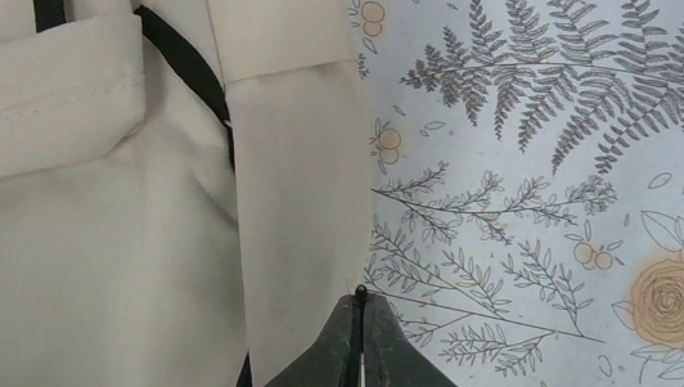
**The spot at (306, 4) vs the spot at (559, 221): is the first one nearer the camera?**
Yes

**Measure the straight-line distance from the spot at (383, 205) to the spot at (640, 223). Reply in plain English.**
That's roughly 12.1 centimetres.

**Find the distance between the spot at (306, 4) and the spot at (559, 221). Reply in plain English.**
roughly 14.9 centimetres

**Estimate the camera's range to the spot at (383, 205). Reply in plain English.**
About 26.0 centimetres from the camera.

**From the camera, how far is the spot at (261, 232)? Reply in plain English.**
Around 19.0 centimetres.

